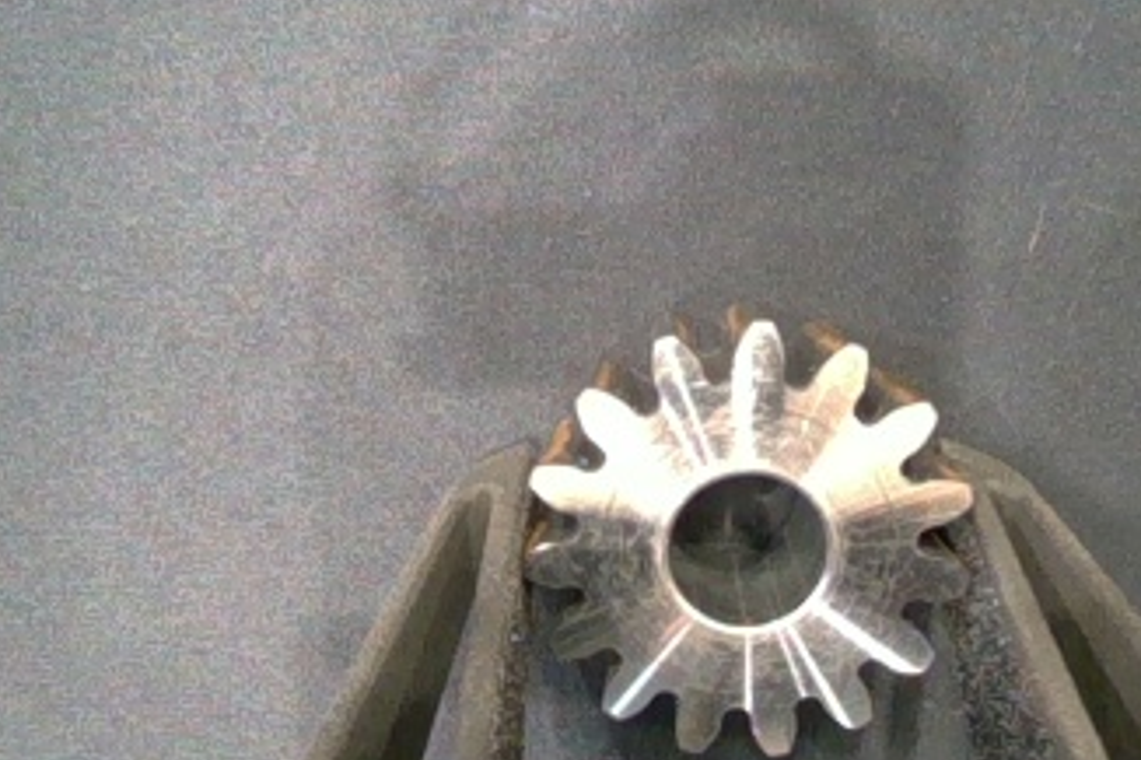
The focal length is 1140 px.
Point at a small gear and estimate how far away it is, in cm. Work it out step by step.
Location: (736, 551)
Opposite edges: (616, 651), (889, 410)
Span in the image = √((889 - 616)² + (651 - 410)²) = 364 px
Real span ≈ 3.5 cm
Distance from the camera = focal length · real span / span in the image = 1140 · 3.5 / 364 = 11.0 cm
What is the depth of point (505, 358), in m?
0.124
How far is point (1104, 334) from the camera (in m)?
0.122
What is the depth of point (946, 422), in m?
0.125
